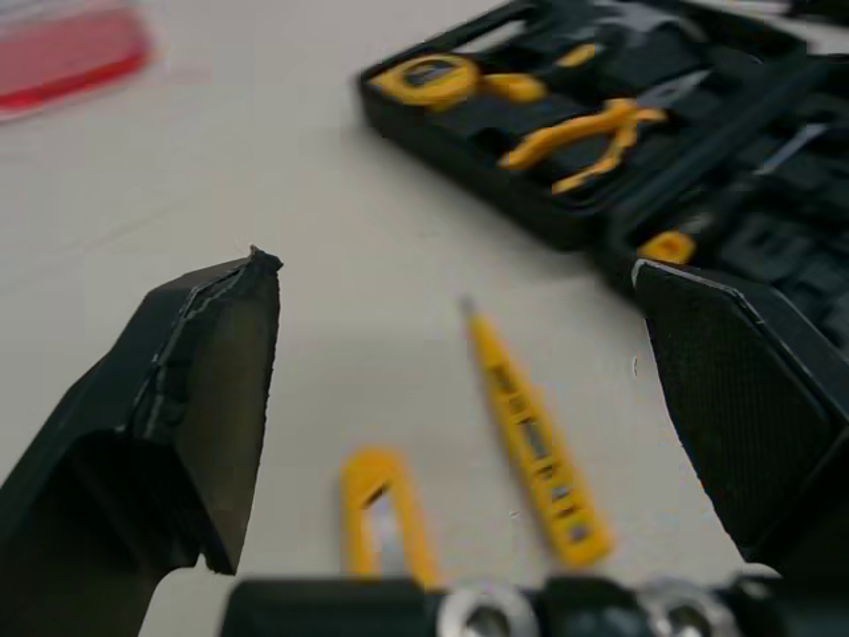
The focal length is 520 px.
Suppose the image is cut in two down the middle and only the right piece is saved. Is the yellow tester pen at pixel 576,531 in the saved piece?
yes
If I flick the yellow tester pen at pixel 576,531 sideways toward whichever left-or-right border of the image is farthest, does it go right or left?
left
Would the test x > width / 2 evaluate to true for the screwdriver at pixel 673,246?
yes
